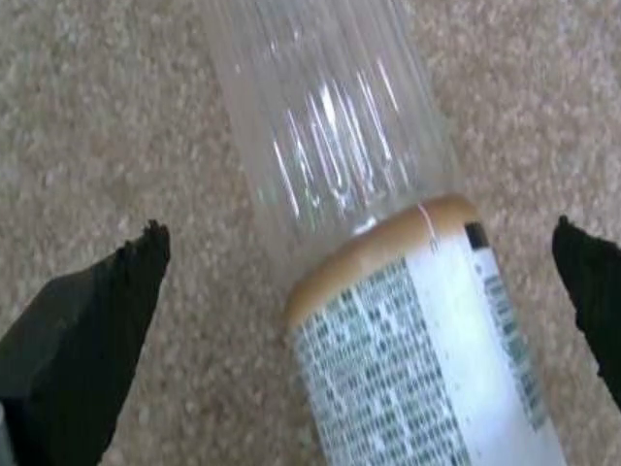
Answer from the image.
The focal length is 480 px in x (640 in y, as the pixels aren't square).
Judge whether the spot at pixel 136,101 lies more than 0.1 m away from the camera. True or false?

true

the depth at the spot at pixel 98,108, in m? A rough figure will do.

0.15 m

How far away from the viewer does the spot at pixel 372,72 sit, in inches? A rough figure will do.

4 in

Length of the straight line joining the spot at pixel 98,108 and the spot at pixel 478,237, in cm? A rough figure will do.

11 cm

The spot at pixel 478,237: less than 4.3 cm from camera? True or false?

false

